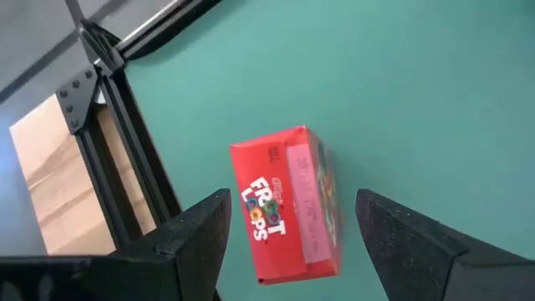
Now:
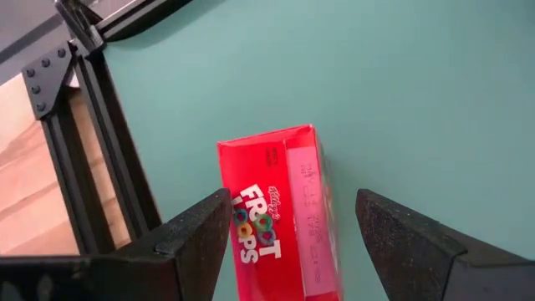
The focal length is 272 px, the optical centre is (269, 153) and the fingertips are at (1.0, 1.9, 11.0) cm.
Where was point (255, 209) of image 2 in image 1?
[263, 197]
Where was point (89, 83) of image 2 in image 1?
[113, 99]
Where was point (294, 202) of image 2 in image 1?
[294, 189]
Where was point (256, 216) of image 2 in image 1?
[264, 203]
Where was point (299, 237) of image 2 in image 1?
[299, 216]
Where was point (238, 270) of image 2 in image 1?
[252, 246]
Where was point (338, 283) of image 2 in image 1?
[335, 254]
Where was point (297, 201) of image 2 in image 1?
[296, 189]
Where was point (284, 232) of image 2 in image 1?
[287, 213]
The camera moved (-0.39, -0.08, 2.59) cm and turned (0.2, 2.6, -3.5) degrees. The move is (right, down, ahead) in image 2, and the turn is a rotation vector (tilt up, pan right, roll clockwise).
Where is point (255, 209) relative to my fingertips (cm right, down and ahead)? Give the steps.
Match in image 1: (263, 197)
Lens distortion: small
Corrected for the turn = (263, 197) rotated by (-0.2, -2.6, 3.5) degrees = (248, 197)
Parallax in y = 197 - 209 = -12 px
Pixels from centre = 197 - 153 = 44 px
Depth = (focal length * move down - pixels from centre * move ahead) / parallax = (272 * (-0.08) - 44 * 2.59) / (-12) = (-21.76 - 113.96) / (-12) = -135.72 / (-12) = 11.3 cm
Right of the camera = (x - centre x) * depth / focal length = (255 - 269) * 11.3 / 272 = -0.6 cm
Down from the camera = (y - centre y) * depth / focal length = (209 - 153) * 11.3 / 272 = 2.3 cm
Offset = (right, down, depth) - fingertips = (-0.6, 2.3, 11.3) - (1.0, 1.9, 11.0) = (-1.6, 0.4, 0.3) cm
Is that point where the fingertips would close? yes
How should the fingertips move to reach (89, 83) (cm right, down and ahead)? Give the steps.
Match in image 1: (113, 99)
Lens distortion: small, but the point shifts too little to triangulate reliably
Estimated depth ≈ 26.6 cm
Right of the camera ≈ -17.9 cm
Down from the camera ≈ -6.9 cm
Offset = (right, down, depth) - fingertips = (-17.9, -6.9, 26.6) - (1.0, 1.9, 11.0) = (-18.9, -8.8, 15.6) cm
Is that point where the fingertips would close? no
